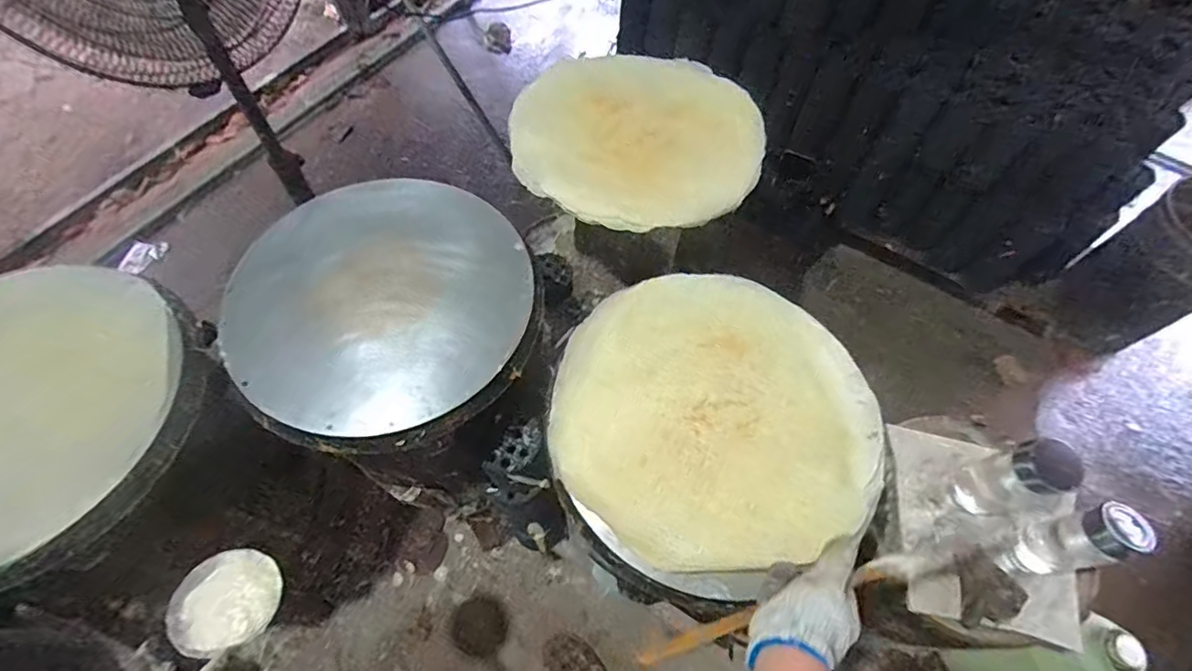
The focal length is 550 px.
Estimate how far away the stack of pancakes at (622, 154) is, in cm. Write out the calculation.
Opposite edges: (508, 142), (767, 142)
Physical size ≈ 40.8 cm
Size in pixels = 767 - 508 = 259 px
Depth = focal length * physical size / size in pixels = 550 * 40.8 / 259 = 86.6 cm
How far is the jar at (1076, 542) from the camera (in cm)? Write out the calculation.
Opposite edges: (996, 564), (1150, 524)
Physical size ≈ 23.9 cm
Size in pixels = sqrt((1150 - 996)^2 + (564 - 524)^2) = 159 px
Depth = focal length * physical size / size in pixels = 550 * 23.9 / 159 = 82.7 cm
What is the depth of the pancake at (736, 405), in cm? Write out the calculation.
Opposite edges: (547, 426), (883, 428)
Physical size ≈ 40.2 cm
Size in pixels = sqrt((883 - 547)^2 + (428 - 426)^2) = 336 px
Depth = focal length * physical size / size in pixels = 550 * 40.2 / 336 = 65.8 cm
